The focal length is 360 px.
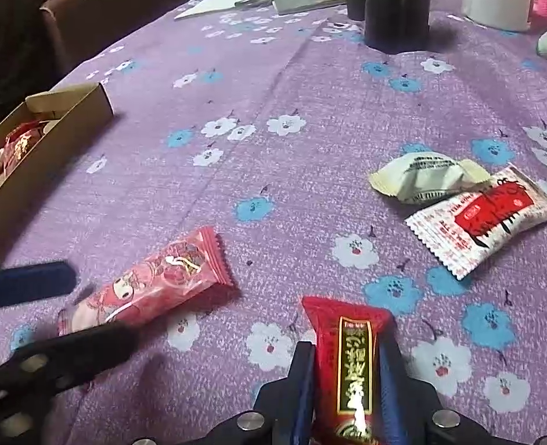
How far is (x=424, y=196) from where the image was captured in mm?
152

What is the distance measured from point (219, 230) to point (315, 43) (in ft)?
0.743

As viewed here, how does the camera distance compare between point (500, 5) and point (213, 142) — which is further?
point (500, 5)

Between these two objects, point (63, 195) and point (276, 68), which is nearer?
point (63, 195)

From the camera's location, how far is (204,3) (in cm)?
56.5

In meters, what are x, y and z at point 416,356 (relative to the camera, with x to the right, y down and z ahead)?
(0.051, 0.048, 0.116)

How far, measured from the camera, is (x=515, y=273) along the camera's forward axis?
12.5cm

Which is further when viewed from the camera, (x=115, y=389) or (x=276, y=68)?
(x=276, y=68)

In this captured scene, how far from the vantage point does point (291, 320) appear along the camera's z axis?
0.452ft

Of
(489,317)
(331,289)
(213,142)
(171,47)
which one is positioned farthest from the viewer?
(171,47)

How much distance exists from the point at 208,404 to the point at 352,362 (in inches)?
2.30

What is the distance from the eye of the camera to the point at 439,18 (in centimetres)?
30.0

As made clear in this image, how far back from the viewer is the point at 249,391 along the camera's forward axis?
122 mm

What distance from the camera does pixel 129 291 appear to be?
0.477 feet

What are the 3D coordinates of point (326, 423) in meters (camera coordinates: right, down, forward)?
(0.014, 0.060, 0.094)

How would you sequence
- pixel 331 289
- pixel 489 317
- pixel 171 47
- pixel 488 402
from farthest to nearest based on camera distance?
pixel 171 47
pixel 331 289
pixel 489 317
pixel 488 402

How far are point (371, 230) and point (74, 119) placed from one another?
0.268 metres

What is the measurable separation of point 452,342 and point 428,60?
0.234 metres

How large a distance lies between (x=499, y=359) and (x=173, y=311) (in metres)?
0.136

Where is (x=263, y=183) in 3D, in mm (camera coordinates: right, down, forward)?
(-6, -21, 195)

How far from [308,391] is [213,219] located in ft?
0.374

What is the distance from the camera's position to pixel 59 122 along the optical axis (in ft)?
0.844

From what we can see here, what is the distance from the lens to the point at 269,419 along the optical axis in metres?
0.077
